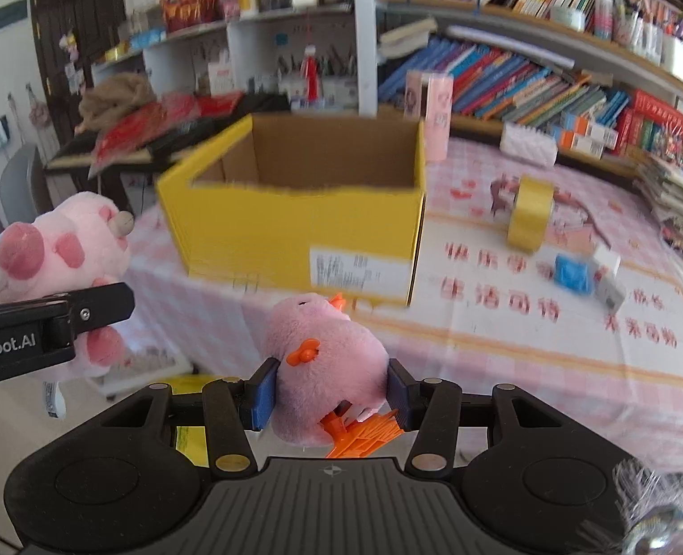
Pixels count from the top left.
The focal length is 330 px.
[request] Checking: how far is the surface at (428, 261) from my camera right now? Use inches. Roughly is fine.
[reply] Looks like 14 in.
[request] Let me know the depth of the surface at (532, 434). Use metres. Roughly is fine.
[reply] 0.06 m or so.
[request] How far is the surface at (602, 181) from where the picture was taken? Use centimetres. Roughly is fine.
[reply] Maybe 58 cm.
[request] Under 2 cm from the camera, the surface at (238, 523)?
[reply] No.
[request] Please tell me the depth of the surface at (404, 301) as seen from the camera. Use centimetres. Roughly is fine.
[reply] I'd say 31 cm.
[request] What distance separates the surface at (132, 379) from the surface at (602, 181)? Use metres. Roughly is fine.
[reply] Just about 1.54 m.
